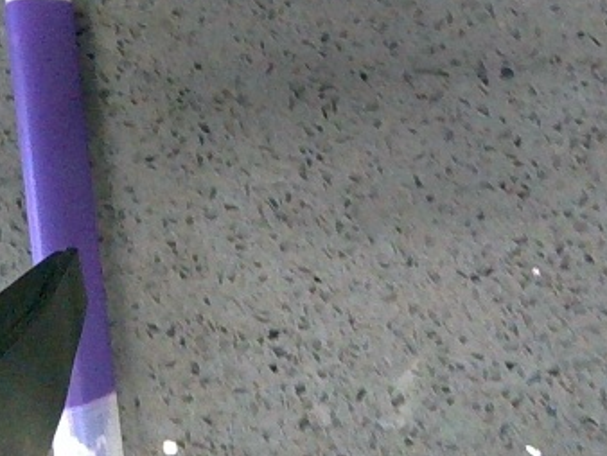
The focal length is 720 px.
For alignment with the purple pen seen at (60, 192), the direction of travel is left.
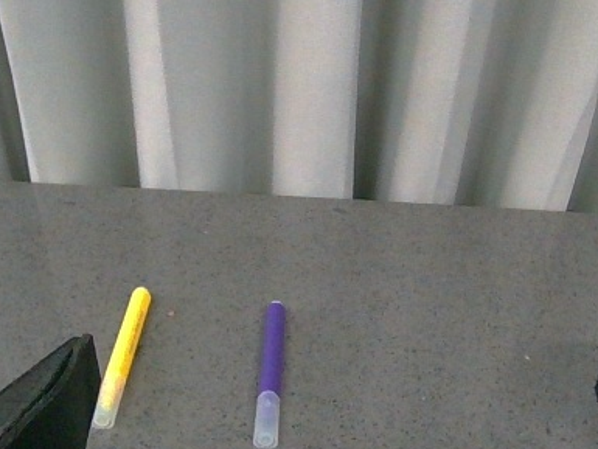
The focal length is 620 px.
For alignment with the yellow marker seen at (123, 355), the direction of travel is left.
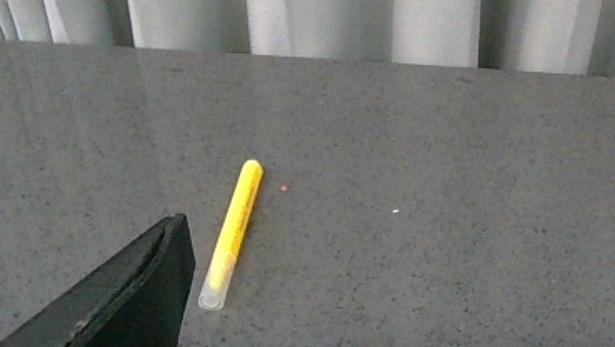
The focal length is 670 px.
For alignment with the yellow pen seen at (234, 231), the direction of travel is left.
